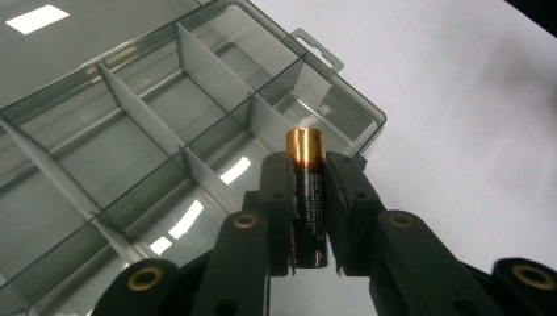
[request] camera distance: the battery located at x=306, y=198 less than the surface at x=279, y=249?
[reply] no
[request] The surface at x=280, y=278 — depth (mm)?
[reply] Its depth is about 161 millimeters.
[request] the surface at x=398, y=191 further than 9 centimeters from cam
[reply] yes
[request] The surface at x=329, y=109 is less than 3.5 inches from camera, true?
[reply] no
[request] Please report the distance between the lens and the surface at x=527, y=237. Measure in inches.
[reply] 8.3 inches.
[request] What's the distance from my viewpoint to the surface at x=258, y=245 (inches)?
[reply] It's roughly 2.4 inches from the lens.
